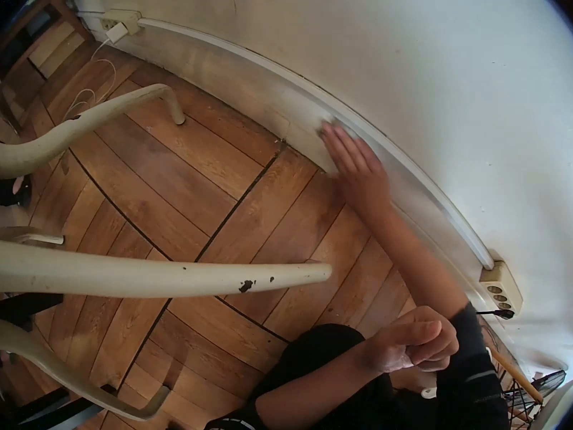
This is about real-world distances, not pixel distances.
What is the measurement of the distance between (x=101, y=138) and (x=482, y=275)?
2.805 feet

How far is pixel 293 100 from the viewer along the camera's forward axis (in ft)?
1.037

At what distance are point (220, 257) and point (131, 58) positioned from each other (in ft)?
2.087

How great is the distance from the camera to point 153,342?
31.8cm

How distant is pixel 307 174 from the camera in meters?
0.428

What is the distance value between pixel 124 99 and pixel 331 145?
0.296m

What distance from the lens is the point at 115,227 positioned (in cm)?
34.1

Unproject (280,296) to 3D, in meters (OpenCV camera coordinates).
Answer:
(-0.010, 0.145, 0.379)

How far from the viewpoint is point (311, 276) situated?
0.222m

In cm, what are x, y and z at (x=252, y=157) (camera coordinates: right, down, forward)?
(-6.6, -11.3, 41.8)

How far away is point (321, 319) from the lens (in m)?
0.383

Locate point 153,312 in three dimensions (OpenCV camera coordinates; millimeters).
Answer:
(-251, 183, 332)

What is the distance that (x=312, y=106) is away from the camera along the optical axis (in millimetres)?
310

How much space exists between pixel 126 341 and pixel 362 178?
542 mm

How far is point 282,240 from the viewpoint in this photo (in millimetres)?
399

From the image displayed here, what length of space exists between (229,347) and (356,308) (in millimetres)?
255

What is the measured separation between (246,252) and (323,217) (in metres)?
0.159

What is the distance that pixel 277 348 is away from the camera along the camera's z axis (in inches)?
14.18
